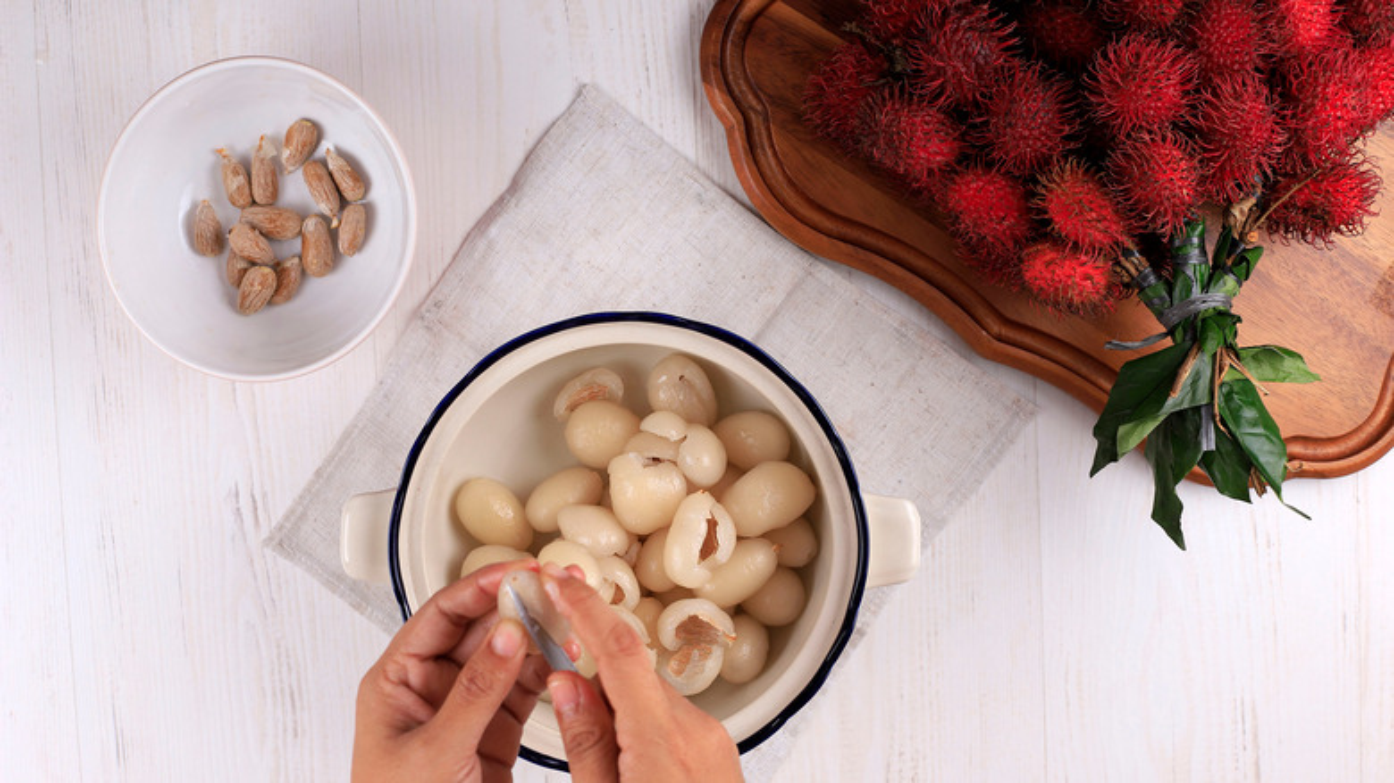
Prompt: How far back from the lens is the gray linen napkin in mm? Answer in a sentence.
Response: The gray linen napkin lies at roughly 727 mm from the camera.

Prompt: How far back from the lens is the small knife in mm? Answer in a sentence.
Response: The small knife lies at roughly 538 mm from the camera.

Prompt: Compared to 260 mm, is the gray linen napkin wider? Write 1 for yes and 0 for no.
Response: 1

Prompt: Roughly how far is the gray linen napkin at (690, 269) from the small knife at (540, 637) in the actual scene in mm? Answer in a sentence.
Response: Measured in 3D, the distance from the gray linen napkin at (690, 269) to the small knife at (540, 637) is 260 mm.

